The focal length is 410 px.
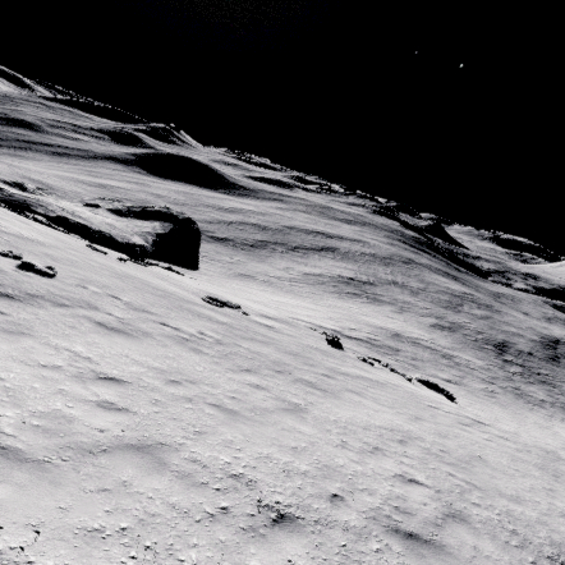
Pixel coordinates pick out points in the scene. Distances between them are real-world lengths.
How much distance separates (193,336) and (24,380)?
19.8 feet

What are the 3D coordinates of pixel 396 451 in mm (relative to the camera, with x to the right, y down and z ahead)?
(2781, 4103, 9492)

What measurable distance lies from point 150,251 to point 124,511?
38.1 metres

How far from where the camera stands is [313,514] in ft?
19.8

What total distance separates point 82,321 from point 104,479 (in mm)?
5980

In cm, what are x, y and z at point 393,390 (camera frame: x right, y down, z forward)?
(437, 426, 1550)

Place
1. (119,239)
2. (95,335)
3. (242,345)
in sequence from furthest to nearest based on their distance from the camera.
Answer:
(119,239), (242,345), (95,335)

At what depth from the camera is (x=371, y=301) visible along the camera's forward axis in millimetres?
51482

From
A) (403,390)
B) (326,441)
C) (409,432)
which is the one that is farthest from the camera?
(403,390)

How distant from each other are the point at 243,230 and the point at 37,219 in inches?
2125

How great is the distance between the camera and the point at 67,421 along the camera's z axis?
241 inches

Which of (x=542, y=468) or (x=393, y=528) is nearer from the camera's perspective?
(x=393, y=528)

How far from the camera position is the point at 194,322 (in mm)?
14525

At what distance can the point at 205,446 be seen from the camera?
6782 millimetres

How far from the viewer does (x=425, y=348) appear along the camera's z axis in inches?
1303

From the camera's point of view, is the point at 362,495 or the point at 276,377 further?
the point at 276,377

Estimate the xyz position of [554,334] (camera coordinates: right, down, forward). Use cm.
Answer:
(4386, 847, 6094)

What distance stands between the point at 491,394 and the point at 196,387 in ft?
79.1

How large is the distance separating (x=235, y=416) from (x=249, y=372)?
2983 millimetres

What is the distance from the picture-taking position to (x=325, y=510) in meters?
6.24

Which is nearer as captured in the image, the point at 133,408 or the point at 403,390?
the point at 133,408

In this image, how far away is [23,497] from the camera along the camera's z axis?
4444 mm

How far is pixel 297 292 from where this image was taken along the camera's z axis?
46.6m
